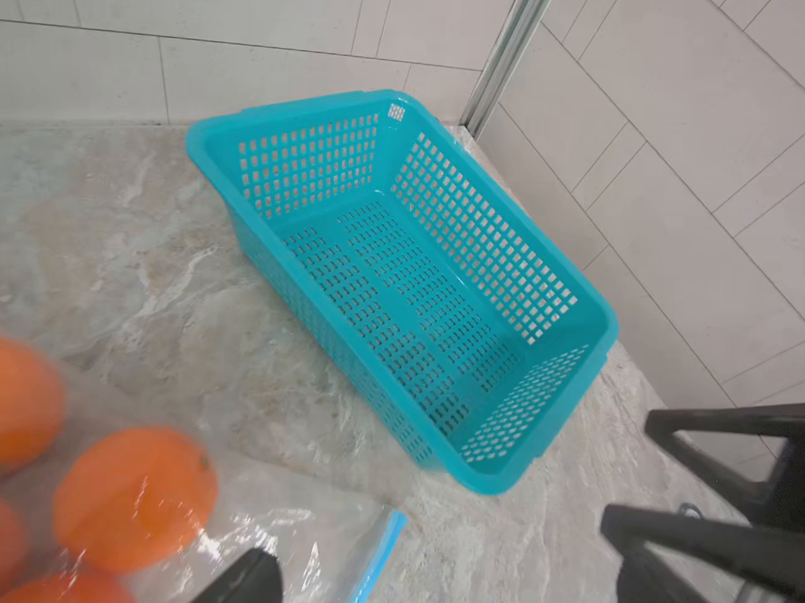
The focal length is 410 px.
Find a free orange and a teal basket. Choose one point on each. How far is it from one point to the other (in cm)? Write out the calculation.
Free orange: pixel (138, 493), depth ≈ 23.0 cm
Teal basket: pixel (467, 328), depth ≈ 47.1 cm
Gap across the image ≈ 20.8 cm
Depth gap = 47.1 - 23.0 = 24.1 cm
Distance = √(gap across the image² + depth gap²) = √(20.8² + 24.1²) = 31.8 cm
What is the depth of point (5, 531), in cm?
20.9
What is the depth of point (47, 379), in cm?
24.8
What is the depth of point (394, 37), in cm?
53.3
